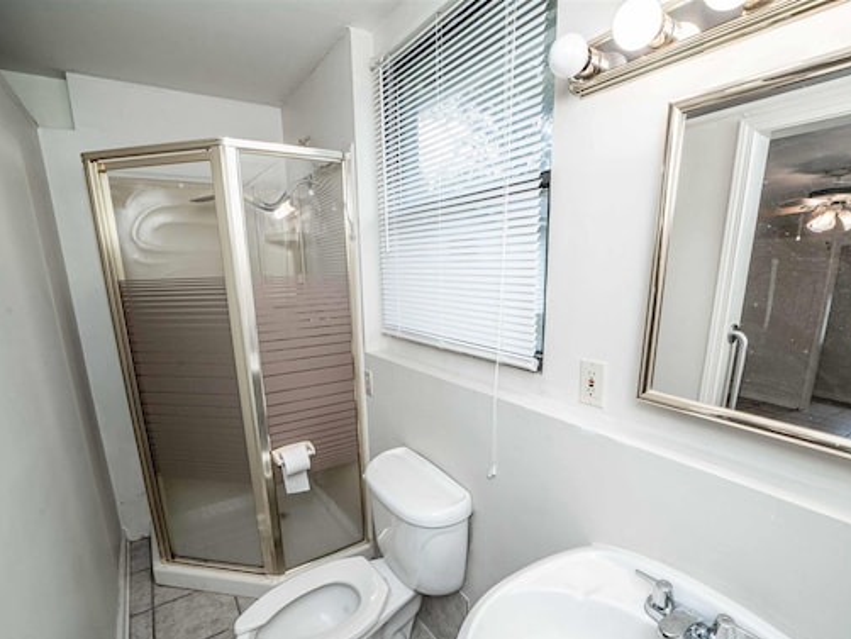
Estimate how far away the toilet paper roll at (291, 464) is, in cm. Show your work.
Opposite edges: (294, 442), (294, 494)
Real span: about 22.4 cm
Span in pixels = 494 - 442 = 52 px
Focal length: about 410 px
Distance = focal length * real span / span in pixels = 410 * 22.4 / 52 = 176.6 cm
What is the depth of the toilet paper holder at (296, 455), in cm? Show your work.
Opposite edges: (272, 462), (316, 450)
Real span: about 19.1 cm
Span in pixels = sqrt((316 - 272)^2 + (462 - 450)^2) = 46 px
Distance = focal length * real span / span in pixels = 410 * 19.1 / 46 = 170.2 cm
